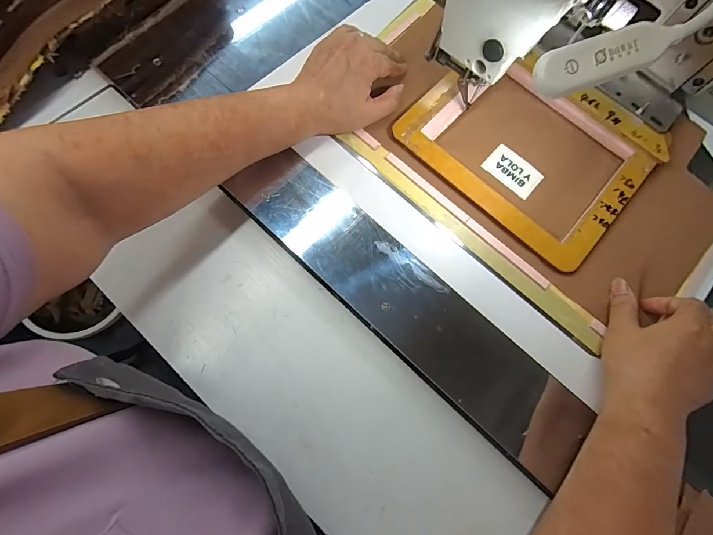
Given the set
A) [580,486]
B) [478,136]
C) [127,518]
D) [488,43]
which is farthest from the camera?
[478,136]

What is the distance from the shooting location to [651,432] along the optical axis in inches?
10.22

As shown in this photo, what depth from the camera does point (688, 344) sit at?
285mm

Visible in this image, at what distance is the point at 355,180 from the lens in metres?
0.381

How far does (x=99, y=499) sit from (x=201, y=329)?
0.571ft

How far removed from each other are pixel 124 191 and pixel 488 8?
30.6cm

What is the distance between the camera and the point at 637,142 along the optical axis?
396 mm

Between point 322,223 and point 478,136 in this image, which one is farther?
point 478,136

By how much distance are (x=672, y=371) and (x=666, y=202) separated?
0.210 metres

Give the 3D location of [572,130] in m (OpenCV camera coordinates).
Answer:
(0.243, -0.154, 0.409)

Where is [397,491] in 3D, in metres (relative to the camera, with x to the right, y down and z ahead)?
(0.036, 0.194, 0.315)

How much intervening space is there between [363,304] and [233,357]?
0.429 ft

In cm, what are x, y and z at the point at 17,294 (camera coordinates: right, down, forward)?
(-20.8, 1.7, 22.3)

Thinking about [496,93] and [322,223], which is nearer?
[322,223]

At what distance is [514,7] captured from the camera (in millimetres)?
262

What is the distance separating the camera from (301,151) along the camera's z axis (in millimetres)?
381

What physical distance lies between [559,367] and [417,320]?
13.7 cm

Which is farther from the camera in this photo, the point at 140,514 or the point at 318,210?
the point at 318,210

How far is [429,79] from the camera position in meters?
0.420

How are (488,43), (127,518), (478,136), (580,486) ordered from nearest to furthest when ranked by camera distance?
1. (127,518)
2. (580,486)
3. (488,43)
4. (478,136)

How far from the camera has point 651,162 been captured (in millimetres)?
391

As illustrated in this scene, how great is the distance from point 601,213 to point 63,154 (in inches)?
18.36

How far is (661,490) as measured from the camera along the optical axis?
24.7 cm
